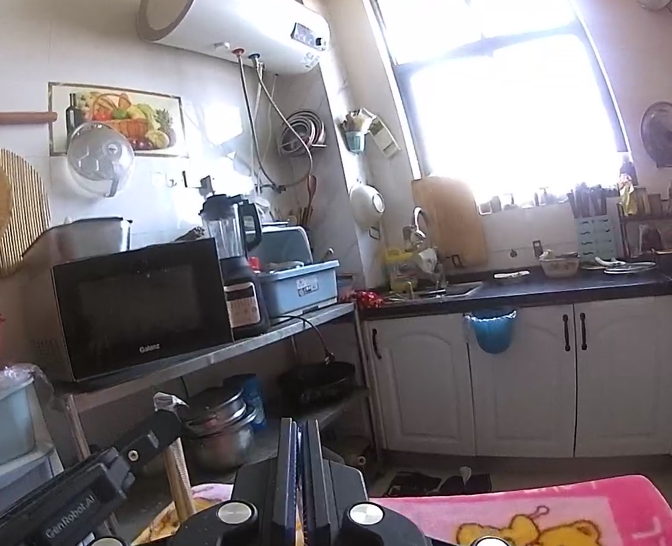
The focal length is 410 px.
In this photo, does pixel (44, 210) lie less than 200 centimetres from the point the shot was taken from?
yes
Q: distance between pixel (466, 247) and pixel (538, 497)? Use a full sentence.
The distance of pixel (466, 247) from pixel (538, 497) is about 156 centimetres.
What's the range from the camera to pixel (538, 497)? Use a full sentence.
Pixel (538, 497) appears at a camera distance of 47 centimetres.
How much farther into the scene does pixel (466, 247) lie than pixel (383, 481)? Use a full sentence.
Taking pixel (383, 481) as the reference, pixel (466, 247) is farther away by 39 centimetres.
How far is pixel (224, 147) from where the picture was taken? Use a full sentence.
The range from the camera to pixel (224, 147) is 169 centimetres.
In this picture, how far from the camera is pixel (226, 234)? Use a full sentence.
Looking through the camera, pixel (226, 234) is about 123 centimetres away.
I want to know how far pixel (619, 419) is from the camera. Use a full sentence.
Pixel (619, 419) is at a depth of 113 centimetres.
